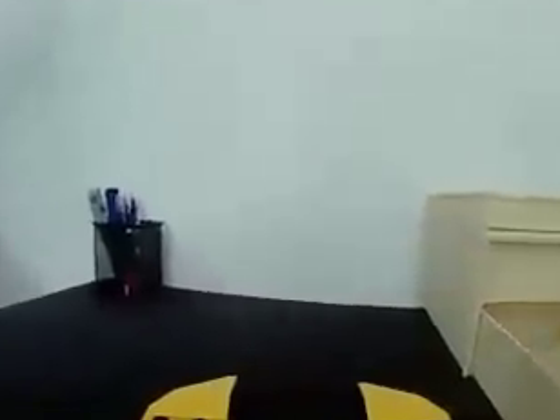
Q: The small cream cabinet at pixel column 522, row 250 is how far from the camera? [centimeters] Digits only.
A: 25.5
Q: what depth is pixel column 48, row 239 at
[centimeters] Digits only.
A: 58.2
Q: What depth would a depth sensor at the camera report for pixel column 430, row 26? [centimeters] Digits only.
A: 45.3
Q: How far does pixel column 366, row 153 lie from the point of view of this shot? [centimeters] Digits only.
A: 48.0
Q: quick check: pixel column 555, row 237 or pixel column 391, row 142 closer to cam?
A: pixel column 555, row 237
